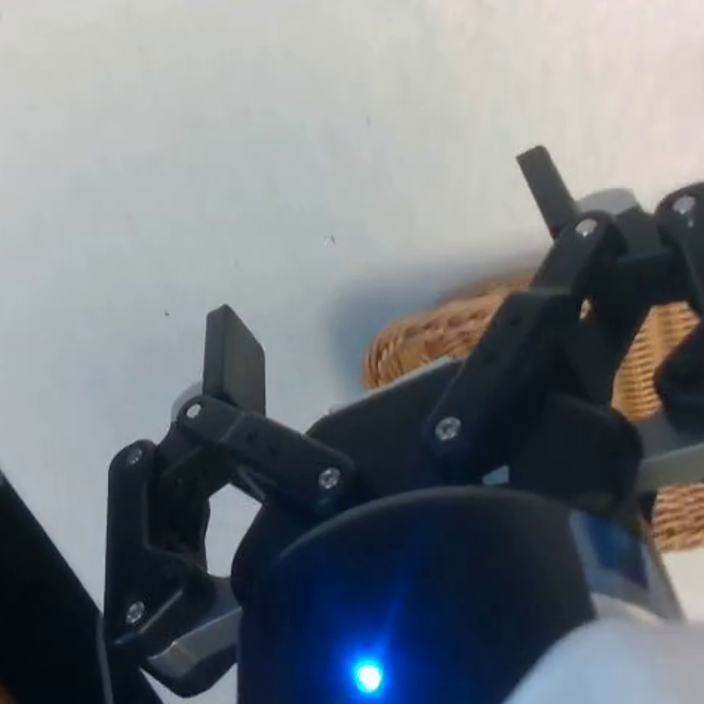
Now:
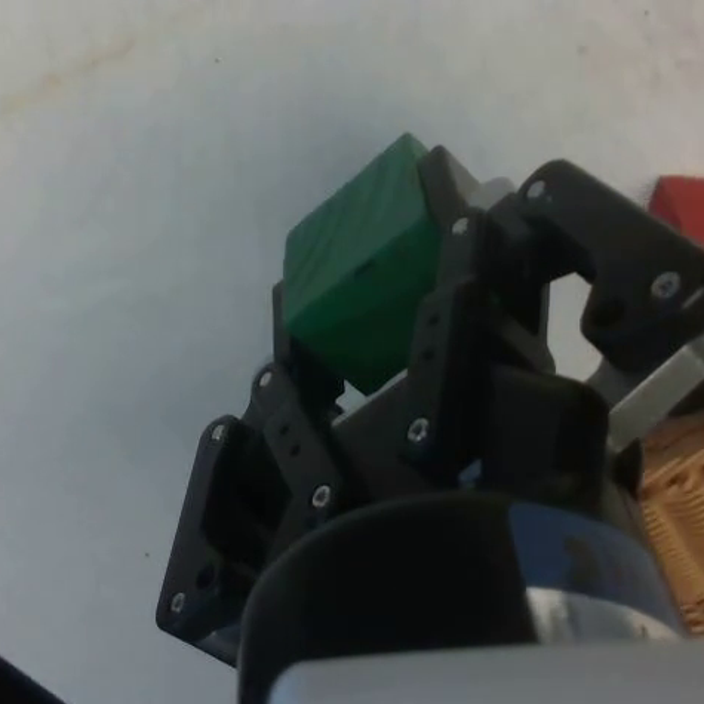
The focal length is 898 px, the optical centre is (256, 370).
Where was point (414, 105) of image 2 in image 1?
out of view
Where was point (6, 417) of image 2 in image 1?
[73, 106]
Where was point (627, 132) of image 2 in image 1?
out of view
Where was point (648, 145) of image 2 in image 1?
out of view
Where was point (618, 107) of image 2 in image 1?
out of view
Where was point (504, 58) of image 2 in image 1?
out of view
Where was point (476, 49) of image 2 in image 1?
out of view
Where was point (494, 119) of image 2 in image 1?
out of view
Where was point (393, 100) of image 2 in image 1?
out of view
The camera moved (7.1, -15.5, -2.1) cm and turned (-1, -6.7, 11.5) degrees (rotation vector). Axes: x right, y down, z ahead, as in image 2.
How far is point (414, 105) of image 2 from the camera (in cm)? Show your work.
Same point in image 1: out of view, so can't triangulate
Depth ≈ 35.2 cm
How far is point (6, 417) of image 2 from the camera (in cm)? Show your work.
Same point in image 1: (73, 106)
Lens distortion: small
Without the rotation = (73, 106) rotated by (1, 6.7, -11.5) degrees = (130, 125)
Shift in y = 125 - 417 = -292 px
Pixels from centre = 125 - 370 = -245 px
Depth = (focal length × move down - pixels from centre × move ahead) / shift = (898 × (-15.5) - (-245) × (-2.1)) / (-292) = (-13919 - 514.5) / (-292) = -14433.5 / (-292) = 49.4 cm
